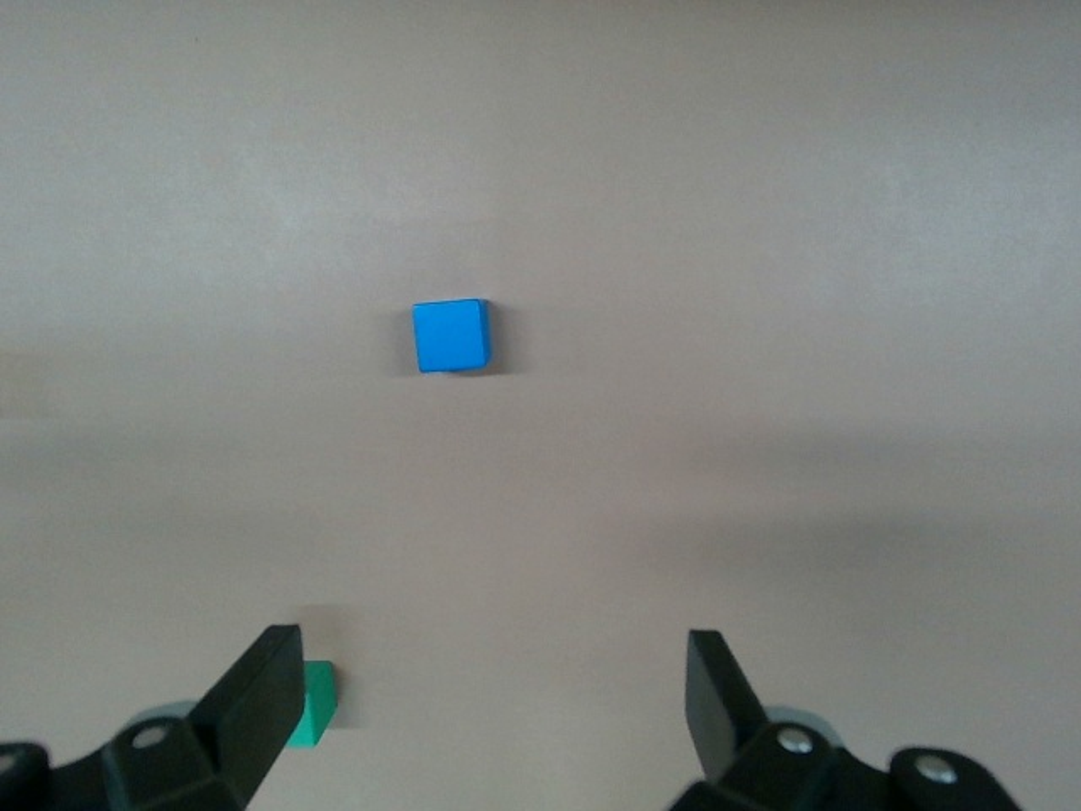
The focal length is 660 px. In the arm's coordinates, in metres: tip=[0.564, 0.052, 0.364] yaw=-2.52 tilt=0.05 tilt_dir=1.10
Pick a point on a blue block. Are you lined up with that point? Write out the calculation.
Blue block: at (448, 328)
Where the gripper would land: (545, 418)
Error right in the image ≈ -0.067 m
Error up in the image ≈ 0.074 m
Image right, in the arm's axes = (cos(yaw), sin(yaw)) = (cos(-2.52), sin(-2.52)) = (-0.813, -0.582)
Image up, in the arm's axes = (-sin(yaw), cos(yaw)) = (0.582, -0.813)
Move = error right × image right + error up × image up = -0.067 × (-0.813, -0.582) + 0.074 × (0.582, -0.813) = (0.098, -0.021) m
New position = tip + move = (0.564, 0.052) + (0.098, -0.021) = (0.662, 0.031) m
Distance to move = √(0.098² + (-0.021)²) = 0.100 m
Lined up (within 0.02 m)? 0.100 ≥ 0.02, so no
